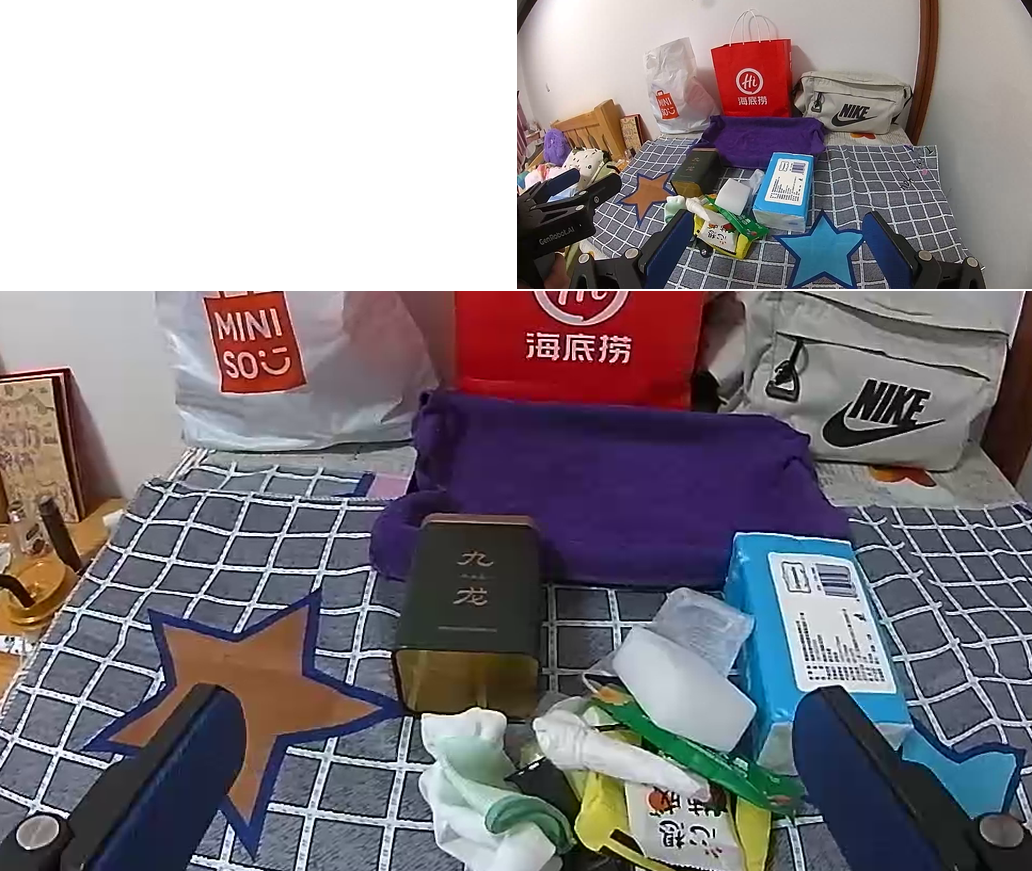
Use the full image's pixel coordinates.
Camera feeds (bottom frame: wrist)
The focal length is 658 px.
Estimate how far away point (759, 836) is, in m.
0.28
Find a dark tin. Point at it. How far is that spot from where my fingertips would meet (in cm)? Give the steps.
Where the fingertips would meet: pixel (520, 675), depth ~ 13.1 cm
Dark tin: pixel (466, 615), depth ~ 35.3 cm
Forward = object depth - fingertip depth = 35.3 - 13.1 = 22.2 cm
Right of the fingertips ~ -2.9 cm
Down from the fingertips ~ 2.5 cm
Total distance = sqrt(forward**2 + right**2 + down**2) = sqrt(22.2**2 + (-2.9)**2 + 2.5**2) = 22.5 cm
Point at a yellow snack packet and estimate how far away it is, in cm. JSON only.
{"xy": [675, 834], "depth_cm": 26.7}
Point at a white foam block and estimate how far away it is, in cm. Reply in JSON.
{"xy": [680, 686], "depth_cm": 31.1}
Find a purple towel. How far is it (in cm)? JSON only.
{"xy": [617, 498], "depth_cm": 55.1}
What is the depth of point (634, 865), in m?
0.29
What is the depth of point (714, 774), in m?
0.29
